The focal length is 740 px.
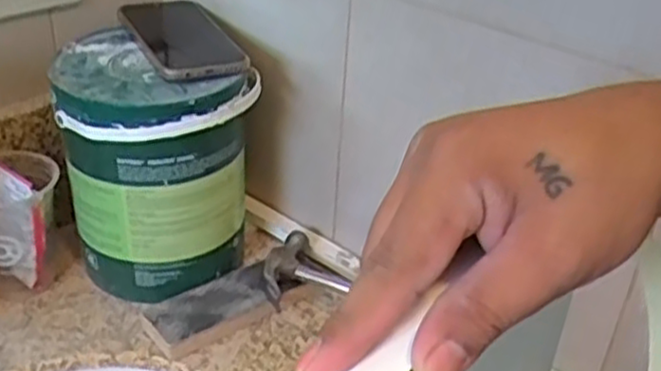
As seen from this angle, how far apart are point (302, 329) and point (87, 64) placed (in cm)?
31.3

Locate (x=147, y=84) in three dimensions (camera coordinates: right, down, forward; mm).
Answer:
(-159, -87, 653)

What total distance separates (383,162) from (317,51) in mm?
124

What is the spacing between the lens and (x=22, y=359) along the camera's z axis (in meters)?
0.667

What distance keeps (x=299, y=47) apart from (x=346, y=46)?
0.063 metres

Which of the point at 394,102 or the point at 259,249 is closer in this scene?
the point at 394,102

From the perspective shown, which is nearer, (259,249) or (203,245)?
(203,245)

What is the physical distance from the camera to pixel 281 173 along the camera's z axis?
2.666 ft

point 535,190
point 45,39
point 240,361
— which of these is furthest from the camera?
point 45,39

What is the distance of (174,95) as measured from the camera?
2.081ft

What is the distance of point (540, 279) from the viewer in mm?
233

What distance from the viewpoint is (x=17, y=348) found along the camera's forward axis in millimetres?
677

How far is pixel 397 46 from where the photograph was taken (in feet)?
2.120

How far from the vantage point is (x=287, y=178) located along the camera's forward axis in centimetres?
81.0

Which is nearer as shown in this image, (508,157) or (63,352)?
(508,157)

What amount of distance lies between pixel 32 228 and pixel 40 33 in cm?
19.5

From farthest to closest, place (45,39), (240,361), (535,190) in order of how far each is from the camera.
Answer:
(45,39), (240,361), (535,190)

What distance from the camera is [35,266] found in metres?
0.717

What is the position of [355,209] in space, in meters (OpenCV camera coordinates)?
(0.026, 0.025, 0.772)

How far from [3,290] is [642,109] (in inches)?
25.80

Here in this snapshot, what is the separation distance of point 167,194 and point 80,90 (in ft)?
0.376

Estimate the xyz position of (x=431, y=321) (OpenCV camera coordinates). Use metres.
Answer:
(0.034, 0.045, 0.245)

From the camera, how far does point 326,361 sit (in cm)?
24.0
